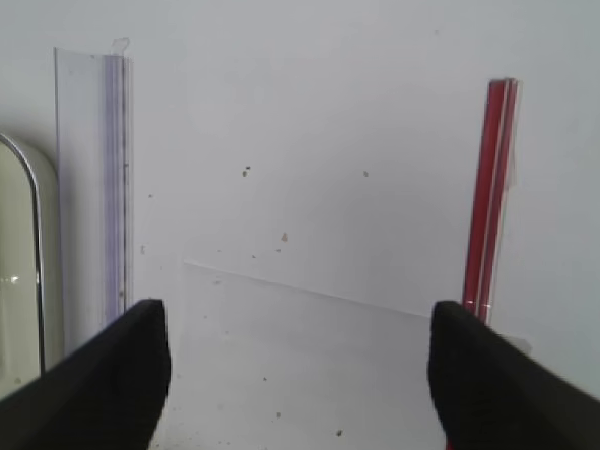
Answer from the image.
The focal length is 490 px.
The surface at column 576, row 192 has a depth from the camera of 0.197 m.
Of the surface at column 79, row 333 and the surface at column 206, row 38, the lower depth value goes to the surface at column 206, row 38.
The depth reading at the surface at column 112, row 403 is 0.090 m.
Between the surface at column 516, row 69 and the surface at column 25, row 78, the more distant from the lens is the surface at column 25, row 78.
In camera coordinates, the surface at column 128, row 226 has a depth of 0.233 m.
